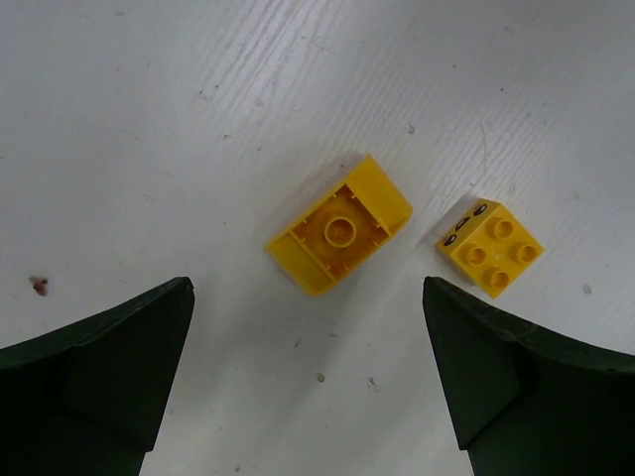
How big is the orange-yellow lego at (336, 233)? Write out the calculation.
Real size ≈ 5.9 cm
Edges: (290, 275), (393, 184)
Apparent size = √((393 - 290)² + (275 - 184)²) = 137 px
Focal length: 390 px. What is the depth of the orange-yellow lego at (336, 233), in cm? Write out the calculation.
Depth = focal length · real size / apparent size = 390 · 5.9 / 137 = 16.8 cm
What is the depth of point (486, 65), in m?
0.170
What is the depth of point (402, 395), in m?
0.204
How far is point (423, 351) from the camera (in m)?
0.199
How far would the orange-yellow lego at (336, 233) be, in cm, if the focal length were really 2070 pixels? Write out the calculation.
Depth = focal length · real size / apparent size = 2070 · 5.9 / 137 = 89.1 cm
